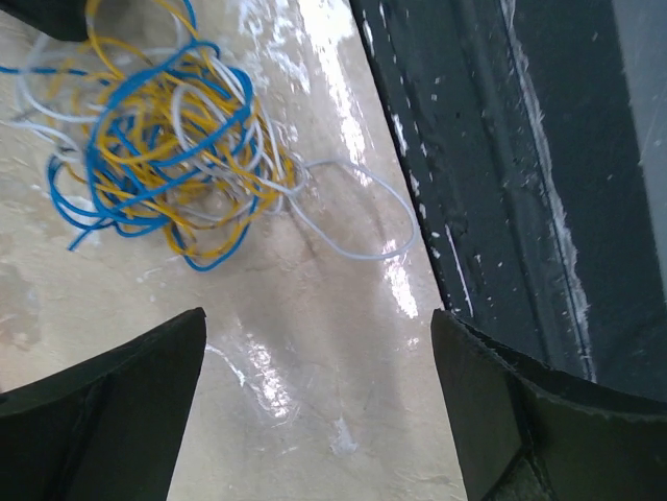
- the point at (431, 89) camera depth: 18.0 cm
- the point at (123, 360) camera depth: 9.7 cm
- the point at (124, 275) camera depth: 17.9 cm
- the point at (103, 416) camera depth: 8.5 cm
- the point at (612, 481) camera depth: 5.5 cm
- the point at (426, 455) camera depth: 21.2 cm
